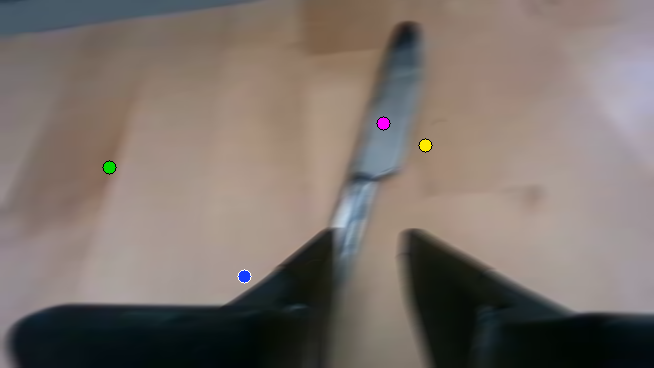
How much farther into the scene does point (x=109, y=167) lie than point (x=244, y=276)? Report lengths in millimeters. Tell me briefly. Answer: By about 32 mm.
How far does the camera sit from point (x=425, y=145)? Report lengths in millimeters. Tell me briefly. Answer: It's roughly 152 mm from the lens.
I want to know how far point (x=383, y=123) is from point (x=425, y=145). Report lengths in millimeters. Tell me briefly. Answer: approx 22 mm
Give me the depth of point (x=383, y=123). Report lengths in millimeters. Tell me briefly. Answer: It's 155 mm away.
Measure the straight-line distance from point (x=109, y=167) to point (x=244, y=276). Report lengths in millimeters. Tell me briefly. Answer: Best guess: 91 mm.
